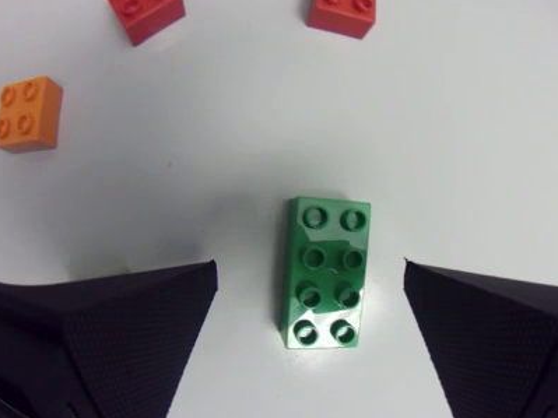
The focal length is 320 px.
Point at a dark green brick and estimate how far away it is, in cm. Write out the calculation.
Pixel: (325, 273)
Edges: (284, 271), (363, 278)
Size in the image = sqrt((363 - 284)^2 + (278 - 271)^2) = 79 px
True size ≈ 3.2 cm
Depth = focal length * true size / size in the image = 320 * 3.2 / 79 = 13.0 cm
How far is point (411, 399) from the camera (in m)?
0.149
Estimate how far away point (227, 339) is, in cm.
12.9
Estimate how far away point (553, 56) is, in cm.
21.0
